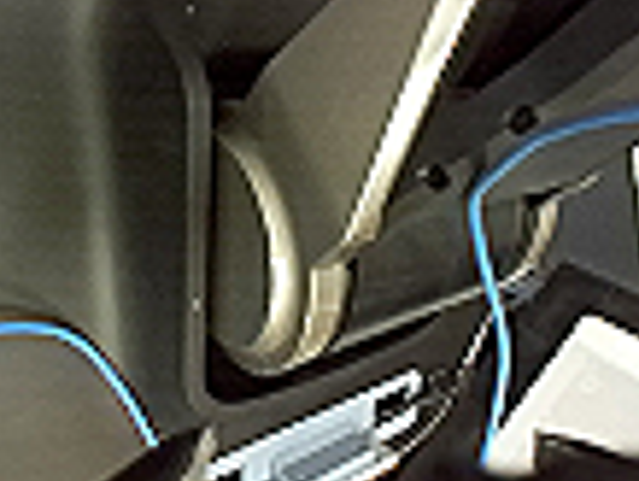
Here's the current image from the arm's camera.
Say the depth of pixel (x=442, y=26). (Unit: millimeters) approx. 148 millimeters
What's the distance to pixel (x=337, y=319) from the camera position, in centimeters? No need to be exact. approx. 21 centimeters
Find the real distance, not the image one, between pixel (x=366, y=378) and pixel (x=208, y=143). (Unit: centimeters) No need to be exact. approx. 25 centimeters
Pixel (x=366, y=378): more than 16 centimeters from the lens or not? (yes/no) yes
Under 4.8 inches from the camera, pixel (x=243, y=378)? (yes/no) no
